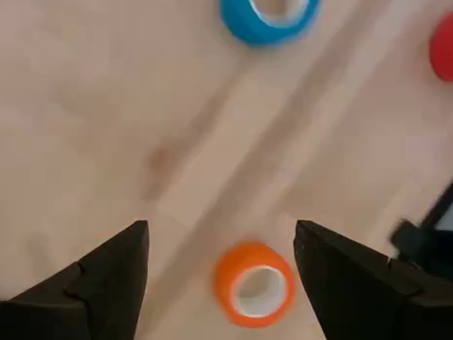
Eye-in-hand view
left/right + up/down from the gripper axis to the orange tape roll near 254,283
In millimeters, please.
The alignment correction needed for the orange tape roll near 254,283 in gripper coordinates is 42 mm right and 112 mm down.
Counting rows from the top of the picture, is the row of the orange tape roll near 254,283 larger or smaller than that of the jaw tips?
The row number is larger for the orange tape roll near 254,283.
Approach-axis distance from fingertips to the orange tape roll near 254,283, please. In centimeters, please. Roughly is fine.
Around 11 cm to go.
